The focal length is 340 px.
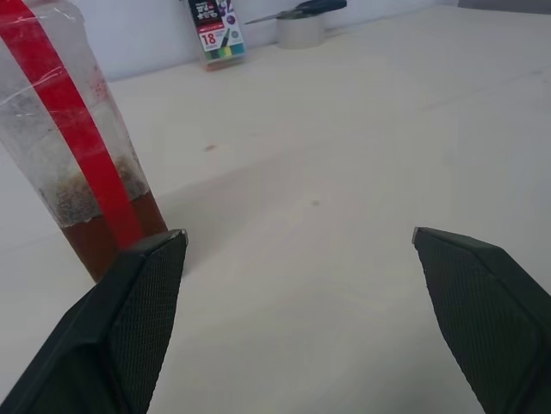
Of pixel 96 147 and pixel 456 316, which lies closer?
pixel 456 316

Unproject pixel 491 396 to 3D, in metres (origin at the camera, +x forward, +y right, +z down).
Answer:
(0.068, 0.044, 0.039)

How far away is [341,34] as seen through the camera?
2.141 feet

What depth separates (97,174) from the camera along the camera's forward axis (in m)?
0.149

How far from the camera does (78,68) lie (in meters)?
0.129

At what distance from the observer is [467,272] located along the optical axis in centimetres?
7.6

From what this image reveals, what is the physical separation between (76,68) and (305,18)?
0.528 meters

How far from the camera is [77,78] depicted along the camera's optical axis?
130 mm

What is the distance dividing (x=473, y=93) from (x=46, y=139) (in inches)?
14.71

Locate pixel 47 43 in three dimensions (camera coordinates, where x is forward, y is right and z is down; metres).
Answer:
(0.120, -0.083, -0.059)

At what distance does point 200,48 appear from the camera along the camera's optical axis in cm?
52.5

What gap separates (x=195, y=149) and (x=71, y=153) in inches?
7.13

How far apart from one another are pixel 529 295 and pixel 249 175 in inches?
8.79

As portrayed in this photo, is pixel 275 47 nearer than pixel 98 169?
No

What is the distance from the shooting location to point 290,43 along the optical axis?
593 mm

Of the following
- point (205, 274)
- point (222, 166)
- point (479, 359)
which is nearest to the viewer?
point (479, 359)

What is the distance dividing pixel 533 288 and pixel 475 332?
0.051 ft

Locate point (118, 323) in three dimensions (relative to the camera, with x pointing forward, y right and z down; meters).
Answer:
(0.060, -0.028, 0.021)

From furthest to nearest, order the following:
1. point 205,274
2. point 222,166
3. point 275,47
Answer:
1. point 275,47
2. point 222,166
3. point 205,274

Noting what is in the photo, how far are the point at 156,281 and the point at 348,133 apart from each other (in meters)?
0.262

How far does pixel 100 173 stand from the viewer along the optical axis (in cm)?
14.9

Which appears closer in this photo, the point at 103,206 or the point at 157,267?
the point at 157,267

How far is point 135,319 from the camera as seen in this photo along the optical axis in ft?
0.216
